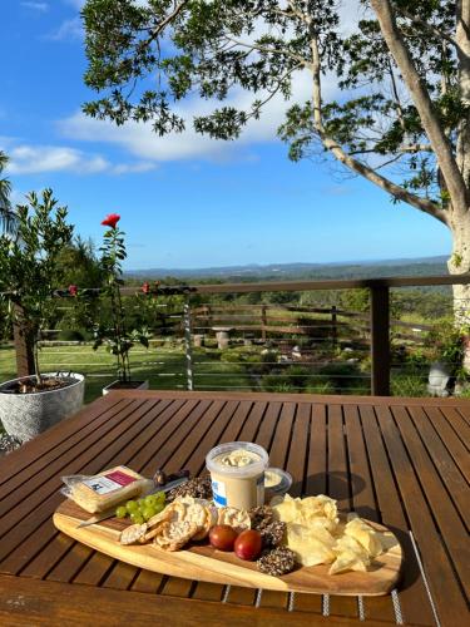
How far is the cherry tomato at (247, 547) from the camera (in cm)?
84.6
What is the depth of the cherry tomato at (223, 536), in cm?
87.4
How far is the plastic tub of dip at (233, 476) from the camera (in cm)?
96.5
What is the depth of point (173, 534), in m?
0.89
